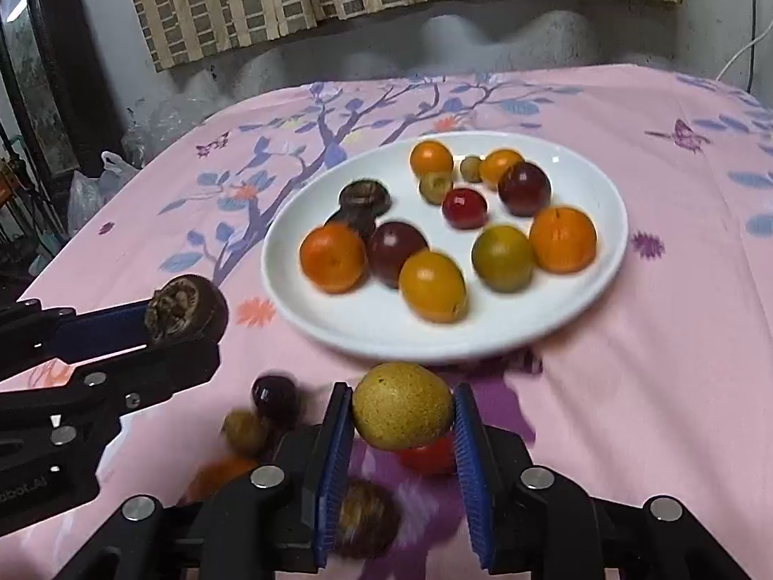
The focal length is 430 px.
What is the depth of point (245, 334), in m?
0.29
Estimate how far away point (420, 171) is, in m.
0.36
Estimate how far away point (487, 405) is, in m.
0.22
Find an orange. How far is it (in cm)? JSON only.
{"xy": [563, 234], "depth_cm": 24.9}
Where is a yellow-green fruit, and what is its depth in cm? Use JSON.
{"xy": [402, 405], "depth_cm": 10.8}
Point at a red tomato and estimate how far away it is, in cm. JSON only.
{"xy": [437, 457], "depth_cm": 18.3}
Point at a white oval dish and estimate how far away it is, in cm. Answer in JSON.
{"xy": [371, 323], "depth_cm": 26.8}
